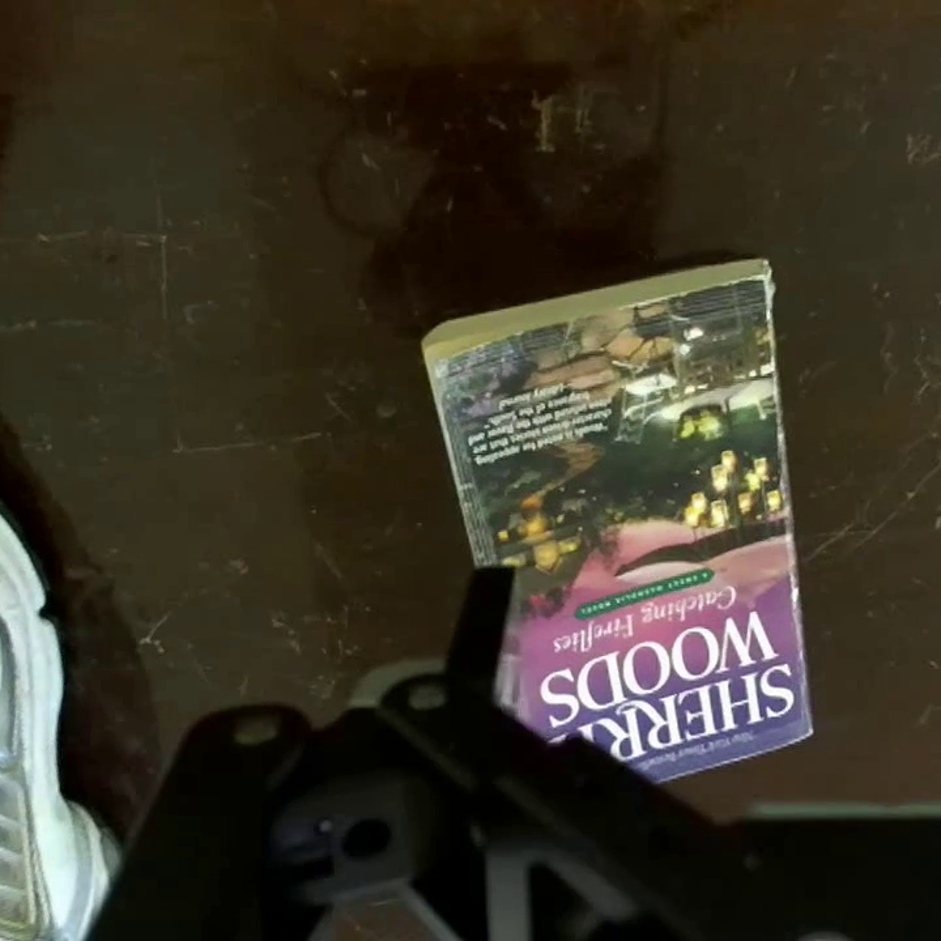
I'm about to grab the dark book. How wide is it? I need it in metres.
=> around 0.100 m
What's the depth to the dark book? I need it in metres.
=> around 0.295 m
